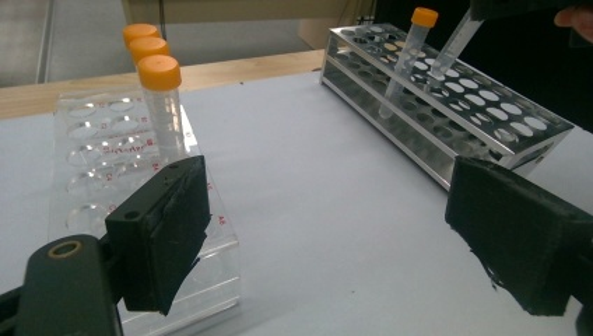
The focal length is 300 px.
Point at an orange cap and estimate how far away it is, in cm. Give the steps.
Location: (160, 72)
Endpoints: (139, 72), (179, 72)
Size in the image = 179 - 139 = 40 px
Real size ~ 2.0 cm
Depth = focal length * real size / size in the image = 300 * 2.0 / 40 = 15.0 cm
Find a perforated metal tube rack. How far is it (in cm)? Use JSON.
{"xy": [460, 115], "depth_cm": 25.2}
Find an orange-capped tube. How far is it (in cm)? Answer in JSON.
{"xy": [136, 31], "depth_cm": 18.4}
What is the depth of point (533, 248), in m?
0.07
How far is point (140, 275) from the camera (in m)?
0.07
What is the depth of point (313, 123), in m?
0.34
